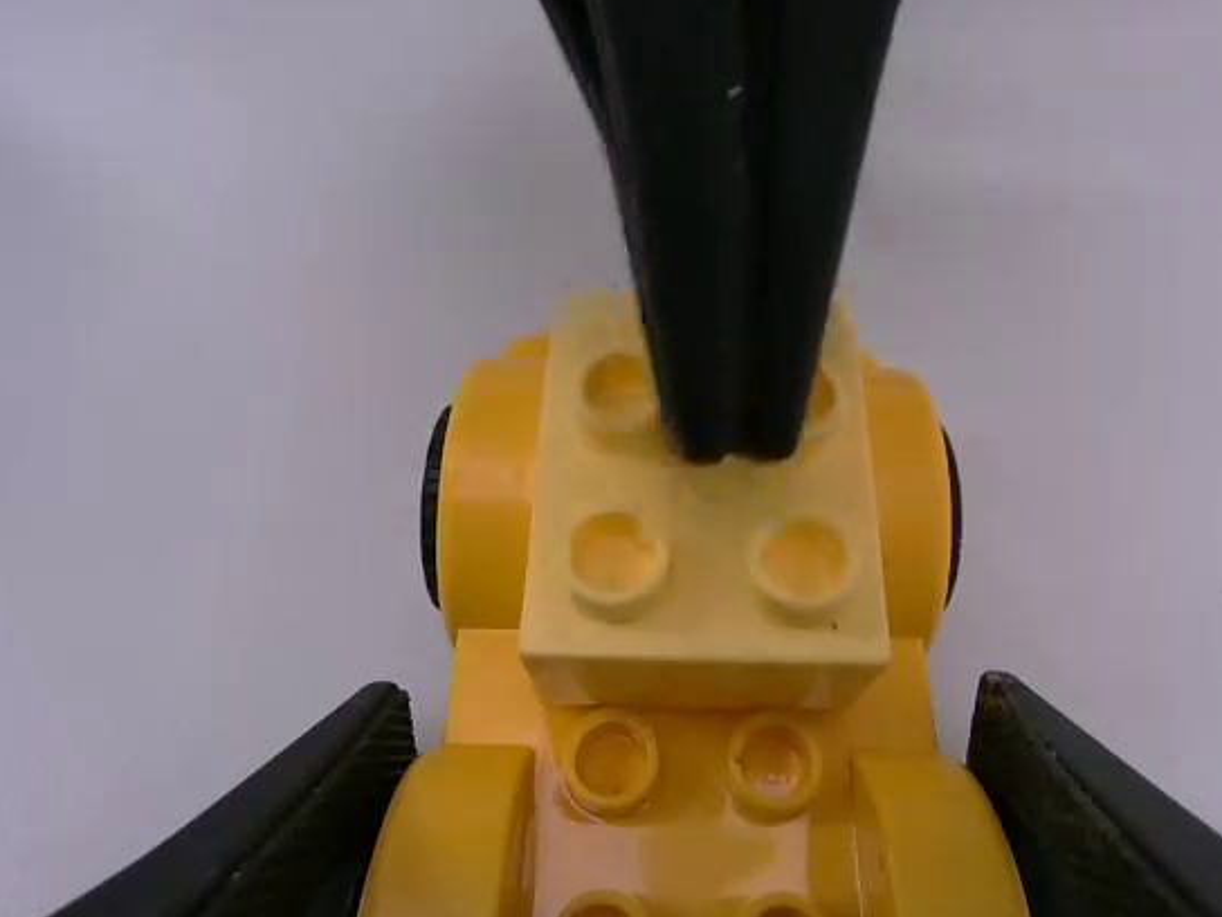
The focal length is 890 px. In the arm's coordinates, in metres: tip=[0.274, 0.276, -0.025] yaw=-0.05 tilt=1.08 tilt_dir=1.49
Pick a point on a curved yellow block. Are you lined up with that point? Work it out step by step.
Curved yellow block: pixel (445, 868)
Where the gripper would land if lowered straight down: (687, 729)
Offset right in the picture ≈ -0.021 m
Offset up in the picture ≈ -0.016 m
Picture right, in the arm's axes = (cos(yaw), sin(yaw)) = (cos(-0.05), sin(-0.05)) = (0.999, -0.050)
Picture up, in the arm's axes = (-sin(yaw), cos(yaw)) = (0.050, 0.999)
Move = offset right × picture right + offset up × picture up = -0.021 × (0.999, -0.050) + (-0.016) × (0.050, 0.999) = (-0.022, -0.015) m
Target = tip + move = (0.274, 0.276) + (-0.022, -0.015) = (0.252, 0.261) m
Length of the move = √((-0.022)² + (-0.015)²) = 0.027 m
Lined up (within 0.02 m)? 0.027 ≥ 0.02, so no
